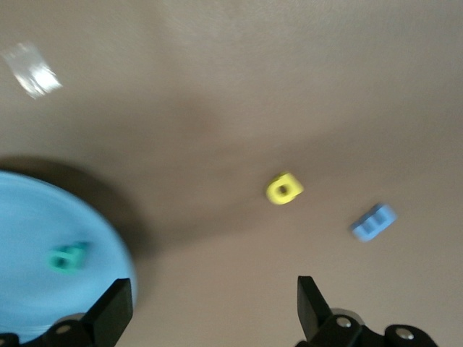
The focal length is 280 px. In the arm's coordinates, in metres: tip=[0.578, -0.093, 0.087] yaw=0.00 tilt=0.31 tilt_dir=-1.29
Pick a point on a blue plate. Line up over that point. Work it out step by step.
Blue plate: pixel (47, 223)
Where the gripper would land: (212, 206)
Error right in the picture ≈ -0.141 m
Error up in the picture ≈ -0.004 m
Picture right, in the arm's axes = (cos(yaw), sin(yaw)) = (cos(0.00), sin(0.00)) = (1.000, 0.000)
Picture up, in the arm's axes = (-sin(yaw), cos(yaw)) = (0.000, 1.000)
Move = error right × picture right + error up × picture up = -0.141 × (1.000, 0.000) + (-0.004) × (0.000, 1.000) = (-0.141, -0.004) m
Target = tip + move = (0.578, -0.093) + (-0.141, -0.004) = (0.437, -0.097) m
Distance to move = √((-0.141)² + (-0.004)²) = 0.141 m
Lined up before the move (within 0.02 m)? 0.141 ≥ 0.02, so no
